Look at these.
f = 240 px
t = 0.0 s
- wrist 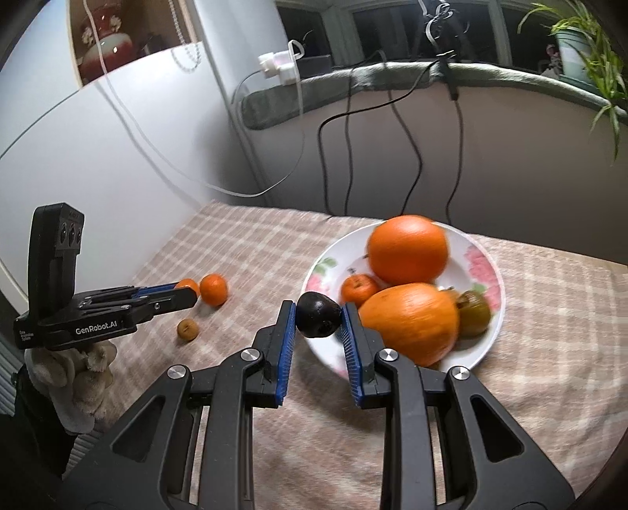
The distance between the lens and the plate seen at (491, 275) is 170 mm.
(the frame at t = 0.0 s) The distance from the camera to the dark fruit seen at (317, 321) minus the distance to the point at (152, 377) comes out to -88 mm.
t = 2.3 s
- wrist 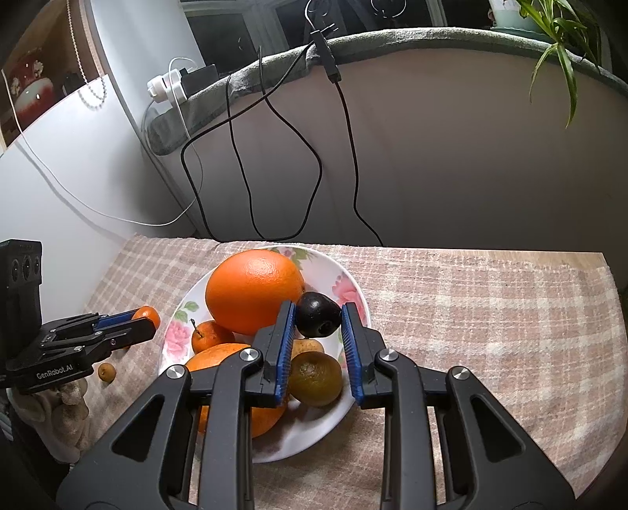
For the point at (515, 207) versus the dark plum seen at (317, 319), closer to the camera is the dark plum seen at (317, 319).
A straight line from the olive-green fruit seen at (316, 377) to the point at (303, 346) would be 35 mm long.
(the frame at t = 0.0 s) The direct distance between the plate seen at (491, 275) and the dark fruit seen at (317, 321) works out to 162 mm.
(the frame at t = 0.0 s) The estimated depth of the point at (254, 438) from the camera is 146 mm.
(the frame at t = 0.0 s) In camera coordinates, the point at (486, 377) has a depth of 134 mm.
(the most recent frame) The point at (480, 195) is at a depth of 270 mm.
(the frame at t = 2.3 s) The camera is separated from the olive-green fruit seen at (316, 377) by 114 mm.
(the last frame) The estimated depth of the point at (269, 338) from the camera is 90 mm.
